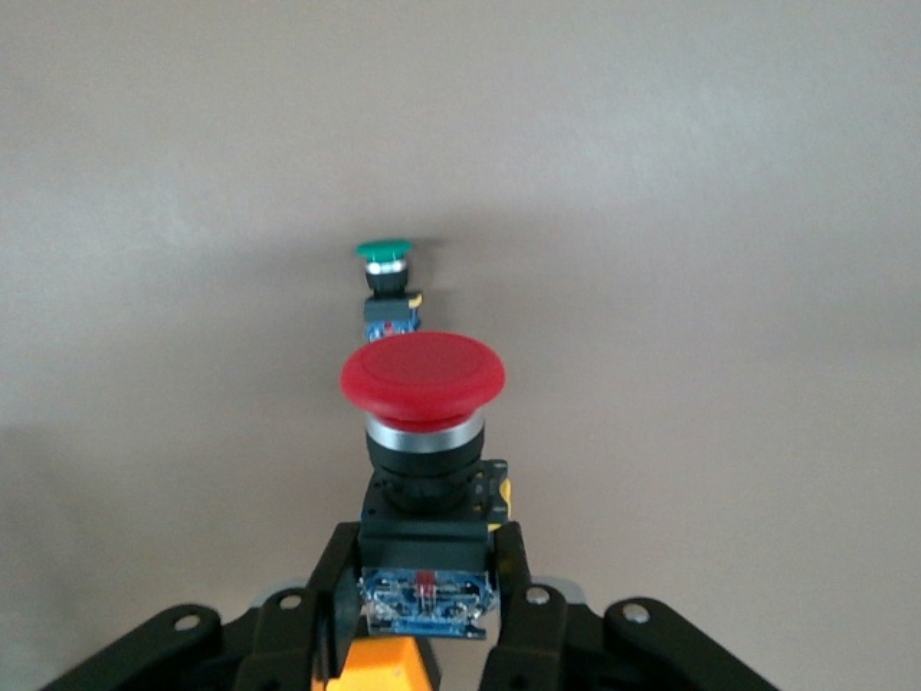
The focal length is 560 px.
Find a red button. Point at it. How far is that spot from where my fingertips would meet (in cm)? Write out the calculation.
Where the fingertips would meet: at (427, 550), depth ~ 16.4 cm
Red button: at (423, 380), depth ~ 13.5 cm
Ahead = object depth - fingertip depth = 13.5 - 16.4 = -2.9 cm
Right of the fingertips ~ 0.1 cm
Down from the fingertips ~ -5.2 cm
Total distance = sqrt(ahead**2 + right**2 + down**2) = sqrt((-2.9)**2 + 0.1**2 + (-5.2)**2) = 6.0 cm
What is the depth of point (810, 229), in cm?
35.8
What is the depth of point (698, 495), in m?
0.420
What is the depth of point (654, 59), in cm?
34.3
